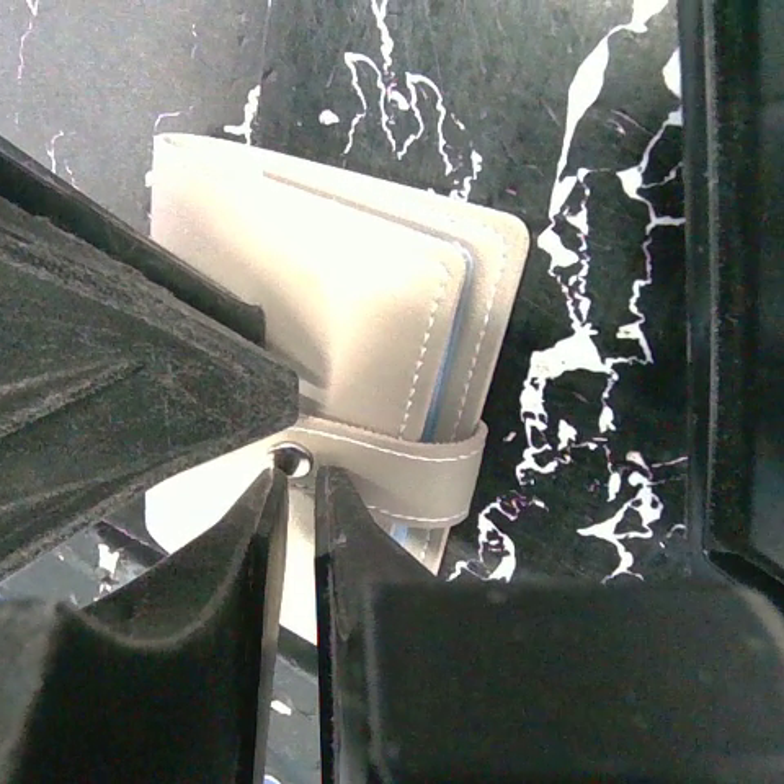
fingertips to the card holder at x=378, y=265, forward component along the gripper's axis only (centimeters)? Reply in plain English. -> The gripper's remaining advance to be level with the card holder at x=378, y=265 is 1.8 cm.
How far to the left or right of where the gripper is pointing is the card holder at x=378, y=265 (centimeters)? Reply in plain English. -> The left/right gap between the gripper fingers and the card holder at x=378, y=265 measures 1.6 cm right.
